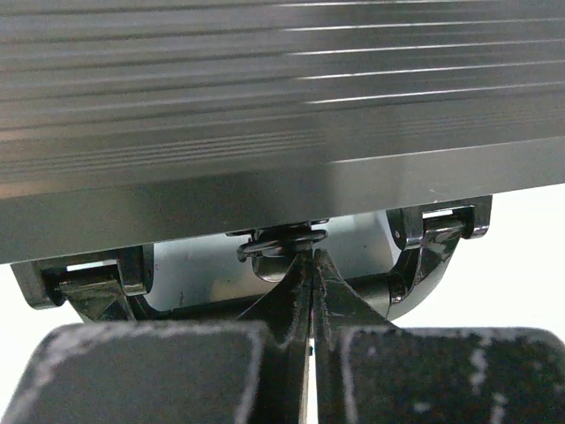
Along the camera's viewing axis, the handle @ x=421, y=256 is 14.3 cm out.
The camera is separated from the small metal fitting @ x=280, y=243 by 13.0 cm.
Comparing the spot at x=161, y=177 with the spot at x=212, y=271, the object at greater depth is the spot at x=212, y=271.
The scene depth at the spot at x=225, y=294 is 17.1 cm.
Relative to the camera, the spot at x=118, y=158 sits at a depth of 7.1 cm.
The spot at x=503, y=94 sits 8.0 cm from the camera.
